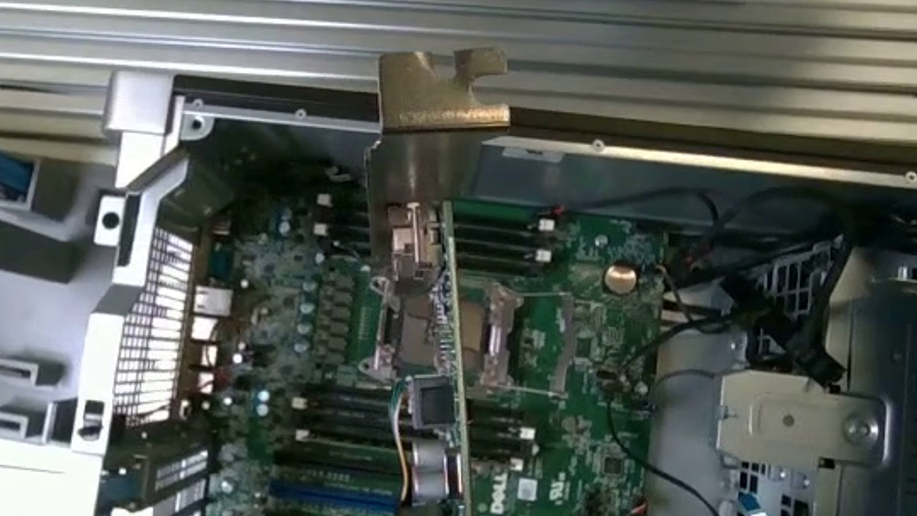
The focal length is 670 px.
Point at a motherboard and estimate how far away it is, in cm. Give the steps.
Position in the image: (310, 348)
Edges: (194, 388), (607, 418)
Size in the image = sqrt((607 - 194)^2 + (418 - 388)^2) = 414 px
Real size: about 27.1 cm
Depth = focal length * real size / size in the image = 670 * 27.1 / 414 = 43.9 cm
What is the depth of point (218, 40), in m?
0.498
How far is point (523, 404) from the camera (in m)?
0.440
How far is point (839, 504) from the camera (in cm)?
34.8
